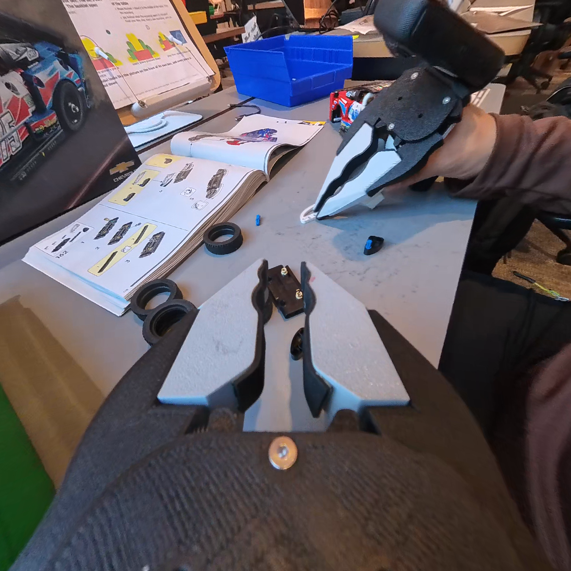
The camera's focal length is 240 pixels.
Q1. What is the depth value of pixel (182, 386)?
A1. 67 mm

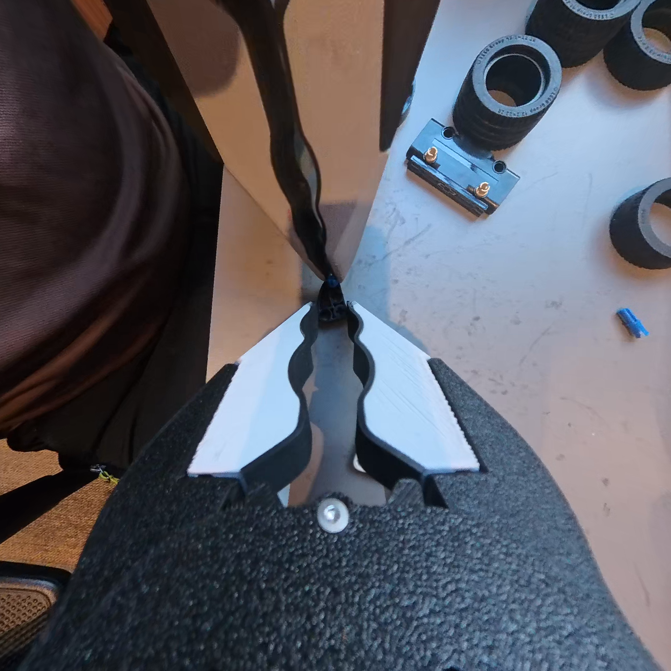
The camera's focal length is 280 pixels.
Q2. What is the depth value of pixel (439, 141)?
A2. 149 mm

